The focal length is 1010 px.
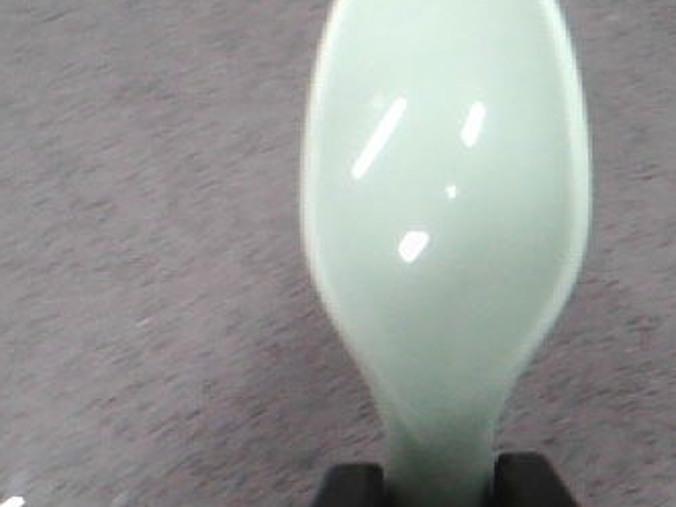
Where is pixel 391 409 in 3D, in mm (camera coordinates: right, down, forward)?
(6, 18, 116)

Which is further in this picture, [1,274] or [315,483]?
[1,274]

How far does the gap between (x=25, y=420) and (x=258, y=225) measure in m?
0.118

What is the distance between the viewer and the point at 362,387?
0.409 m

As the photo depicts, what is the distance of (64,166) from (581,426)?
24.2 cm

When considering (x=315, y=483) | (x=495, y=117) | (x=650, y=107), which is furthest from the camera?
(x=650, y=107)

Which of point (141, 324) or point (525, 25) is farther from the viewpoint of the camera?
point (141, 324)

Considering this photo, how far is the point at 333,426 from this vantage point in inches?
15.84

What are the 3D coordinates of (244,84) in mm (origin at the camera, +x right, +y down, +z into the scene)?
(-42, -76, 461)

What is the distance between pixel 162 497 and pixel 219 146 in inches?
5.89

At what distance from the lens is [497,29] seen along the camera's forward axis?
4.33 inches

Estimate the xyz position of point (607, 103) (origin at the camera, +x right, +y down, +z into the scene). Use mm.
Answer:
(125, -70, 463)

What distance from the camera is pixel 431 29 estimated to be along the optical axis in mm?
111

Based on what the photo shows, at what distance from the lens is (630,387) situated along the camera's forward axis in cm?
40.9

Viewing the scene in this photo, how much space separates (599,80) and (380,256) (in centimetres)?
38.3

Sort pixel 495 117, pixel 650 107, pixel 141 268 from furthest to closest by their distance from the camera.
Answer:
pixel 650 107 > pixel 141 268 > pixel 495 117

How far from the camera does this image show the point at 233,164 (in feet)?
1.449

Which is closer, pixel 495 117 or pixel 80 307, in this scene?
pixel 495 117

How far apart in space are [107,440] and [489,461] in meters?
0.311

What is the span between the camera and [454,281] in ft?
0.364

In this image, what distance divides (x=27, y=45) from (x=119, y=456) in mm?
193

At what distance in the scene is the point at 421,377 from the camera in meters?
0.113

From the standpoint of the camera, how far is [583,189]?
0.112 m
